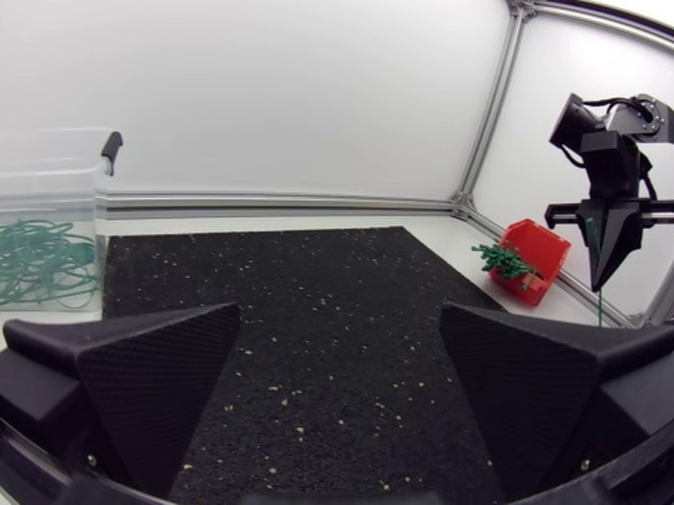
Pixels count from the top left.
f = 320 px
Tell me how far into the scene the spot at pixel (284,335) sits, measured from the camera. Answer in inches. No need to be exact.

approx. 14 inches

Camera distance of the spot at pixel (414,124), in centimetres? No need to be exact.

approx. 76 centimetres

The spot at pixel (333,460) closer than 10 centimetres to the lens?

no

